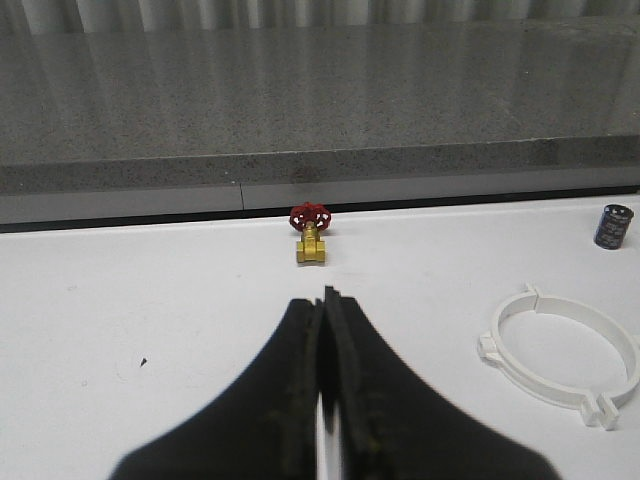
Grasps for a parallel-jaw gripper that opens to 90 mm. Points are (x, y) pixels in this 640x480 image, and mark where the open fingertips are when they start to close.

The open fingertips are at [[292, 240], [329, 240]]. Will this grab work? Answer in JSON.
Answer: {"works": true}

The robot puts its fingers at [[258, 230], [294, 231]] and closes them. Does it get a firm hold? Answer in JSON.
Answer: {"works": false, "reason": "misses"}

